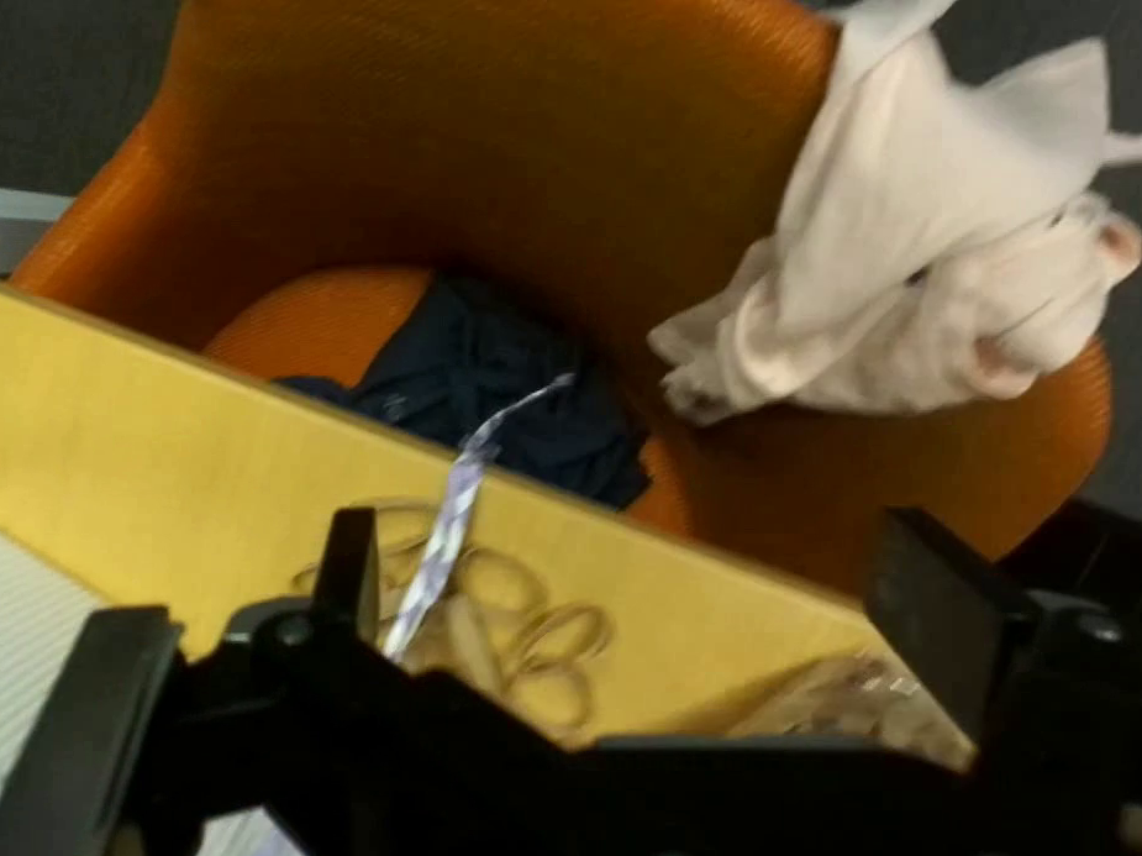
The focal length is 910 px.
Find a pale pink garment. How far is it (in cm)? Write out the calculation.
Pixel: (912, 247)
Edges: (793, 172), (1089, 339)
Apparent size = sqrt((1089 - 793)^2 + (339 - 172)^2) = 340 px
Physical size: about 13.5 cm
Distance = focal length * physical size / apparent size = 910 * 13.5 / 340 = 36.1 cm
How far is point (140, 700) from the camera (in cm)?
9.6
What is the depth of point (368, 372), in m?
0.760
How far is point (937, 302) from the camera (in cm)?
37.4
